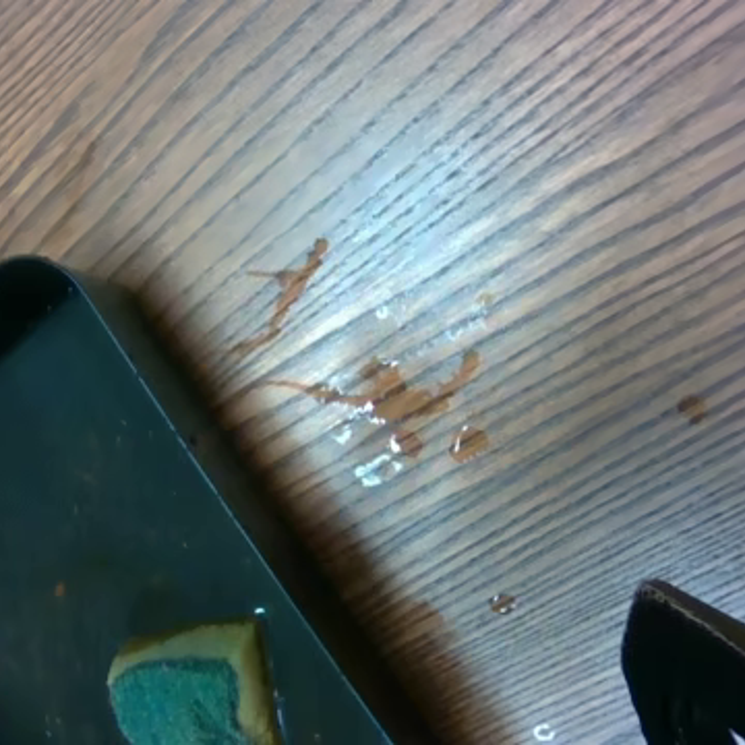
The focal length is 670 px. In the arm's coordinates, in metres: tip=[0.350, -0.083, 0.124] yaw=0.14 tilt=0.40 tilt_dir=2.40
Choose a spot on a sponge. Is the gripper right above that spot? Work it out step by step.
Sponge: at (189, 679)
Going straight down, the gripper lands at: (406, 426)
Error right in the picture: about -0.067 m
Error up in the picture: about -0.086 m
Picture right, in the arm's axes = (cos(yaw), sin(yaw)) = (cos(0.14), sin(0.14)) = (0.990, 0.140)
Picture up, in the arm's axes = (-sin(yaw), cos(yaw)) = (-0.140, 0.990)
Move = error right * picture right + error up * picture up = -0.067 * (0.990, 0.140) + (-0.086) * (-0.140, 0.990) = (-0.054, -0.095) m
Goal = tip + move = (0.350, -0.083) + (-0.054, -0.095) = (0.296, -0.178) m
Distance to move = sqrt((-0.054)^2 + (-0.095)^2) = 0.109 m
Lined up (within 0.02 m)? 0.109 >= 0.02, so no
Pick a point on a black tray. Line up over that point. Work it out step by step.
Black tray: at (27, 472)
Going straight down, the gripper lands at: (406, 426)
Error right in the picture: about -0.146 m
Error up in the picture: about -0.028 m
Picture right, in the arm's axes = (cos(yaw), sin(yaw)) = (cos(0.14), sin(0.14)) = (0.990, 0.140)
Picture up, in the arm's axes = (-sin(yaw), cos(yaw)) = (-0.140, 0.990)
Move = error right * picture right + error up * picture up = -0.146 * (0.990, 0.140) + (-0.028) * (-0.140, 0.990) = (-0.141, -0.048) m
Goal = tip + move = (0.350, -0.083) + (-0.141, -0.048) = (0.209, -0.131) m
Distance to move = sqrt((-0.141)^2 + (-0.048)^2) = 0.149 m
Lined up before moving (within 0.02 m)? 0.149 >= 0.02, so no
